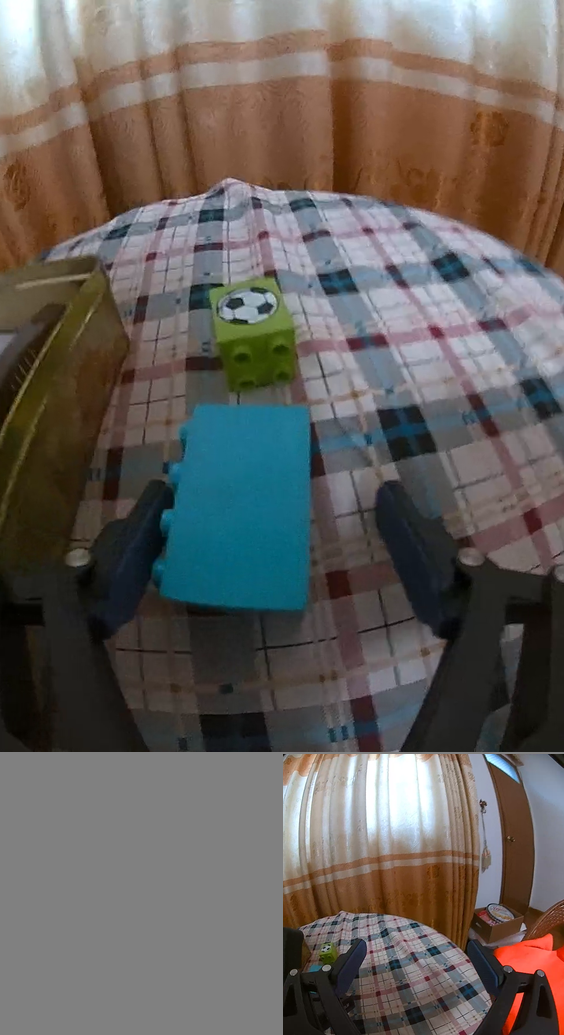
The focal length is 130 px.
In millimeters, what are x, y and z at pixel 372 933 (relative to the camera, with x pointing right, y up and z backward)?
(-129, -99, -309)

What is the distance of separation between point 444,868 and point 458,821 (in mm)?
275

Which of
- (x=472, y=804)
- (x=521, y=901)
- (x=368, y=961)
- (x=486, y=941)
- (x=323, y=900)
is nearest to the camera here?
(x=368, y=961)

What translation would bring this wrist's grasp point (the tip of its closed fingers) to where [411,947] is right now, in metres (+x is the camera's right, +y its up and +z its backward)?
(-0.017, -0.061, -0.123)

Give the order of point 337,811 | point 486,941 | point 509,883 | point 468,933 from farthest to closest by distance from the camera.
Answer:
point 509,883
point 468,933
point 486,941
point 337,811

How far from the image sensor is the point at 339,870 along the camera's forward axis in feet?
1.59

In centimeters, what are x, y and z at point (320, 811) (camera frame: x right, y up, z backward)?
(-46.7, 39.9, -38.1)

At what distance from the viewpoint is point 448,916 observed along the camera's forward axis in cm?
75.4

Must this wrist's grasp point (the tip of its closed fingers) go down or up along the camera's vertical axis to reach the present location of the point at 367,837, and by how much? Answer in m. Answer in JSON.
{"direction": "up", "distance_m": 0.288}

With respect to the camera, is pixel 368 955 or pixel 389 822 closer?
pixel 368 955

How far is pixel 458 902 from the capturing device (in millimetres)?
753

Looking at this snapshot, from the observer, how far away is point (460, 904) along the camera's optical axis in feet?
2.50

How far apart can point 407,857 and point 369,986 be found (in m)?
0.59

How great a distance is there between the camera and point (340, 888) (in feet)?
1.65

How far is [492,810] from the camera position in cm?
87.4

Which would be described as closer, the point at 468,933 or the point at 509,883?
the point at 468,933

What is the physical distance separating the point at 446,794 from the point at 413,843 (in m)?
0.35

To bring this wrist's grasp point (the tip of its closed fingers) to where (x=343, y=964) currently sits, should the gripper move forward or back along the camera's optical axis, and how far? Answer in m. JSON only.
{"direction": "back", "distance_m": 0.062}

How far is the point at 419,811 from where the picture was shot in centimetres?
60.5

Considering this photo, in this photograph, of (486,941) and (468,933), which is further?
(468,933)

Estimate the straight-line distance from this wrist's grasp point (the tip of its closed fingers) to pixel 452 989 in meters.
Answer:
0.11

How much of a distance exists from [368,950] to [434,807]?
28.15 inches

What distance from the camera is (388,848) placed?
55.2 cm

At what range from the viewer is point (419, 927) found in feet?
1.07

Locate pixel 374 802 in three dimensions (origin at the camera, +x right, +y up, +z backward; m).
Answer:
(-0.227, 0.452, -0.501)

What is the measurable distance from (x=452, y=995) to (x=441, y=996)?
1.6 centimetres

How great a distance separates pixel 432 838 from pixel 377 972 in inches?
26.62
